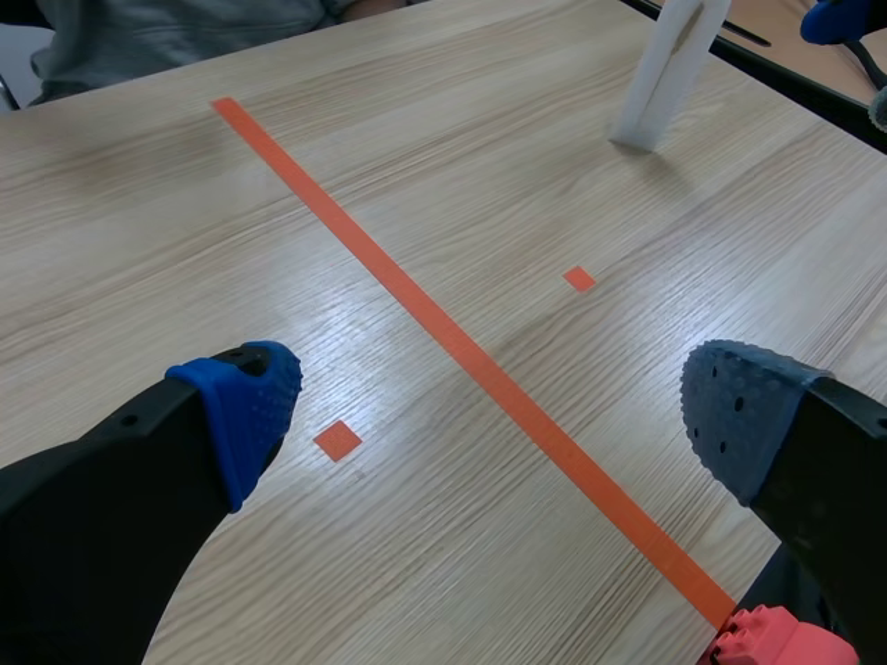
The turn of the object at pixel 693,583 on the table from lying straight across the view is 49 deg.
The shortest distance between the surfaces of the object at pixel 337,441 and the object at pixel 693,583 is 82 mm.
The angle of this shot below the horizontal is 55 deg.
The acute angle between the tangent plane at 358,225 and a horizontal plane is 0 deg.
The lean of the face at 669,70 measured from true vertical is 1 deg.
